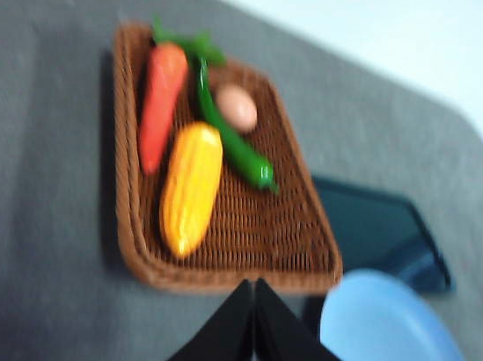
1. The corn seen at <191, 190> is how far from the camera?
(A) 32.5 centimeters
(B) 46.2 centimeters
A
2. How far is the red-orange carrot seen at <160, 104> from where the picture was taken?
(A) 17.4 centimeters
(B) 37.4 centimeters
B
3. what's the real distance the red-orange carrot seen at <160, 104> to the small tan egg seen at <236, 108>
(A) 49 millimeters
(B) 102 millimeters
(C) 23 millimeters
B
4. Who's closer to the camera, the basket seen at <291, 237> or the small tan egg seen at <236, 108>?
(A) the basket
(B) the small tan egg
A
